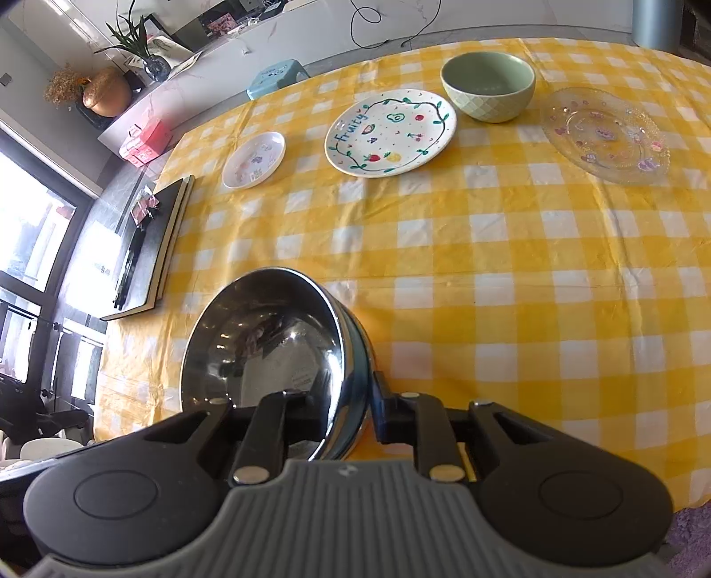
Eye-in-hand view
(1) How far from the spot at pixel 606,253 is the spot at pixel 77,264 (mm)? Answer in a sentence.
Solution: In the real scene, the spot at pixel 77,264 and the spot at pixel 606,253 are separated by 2460 mm, point to point.
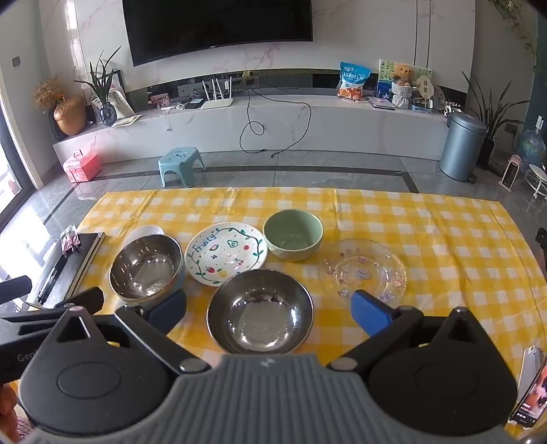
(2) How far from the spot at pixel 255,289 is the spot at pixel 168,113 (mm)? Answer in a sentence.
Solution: In the real scene, the spot at pixel 168,113 and the spot at pixel 255,289 are separated by 1569 mm, point to point.
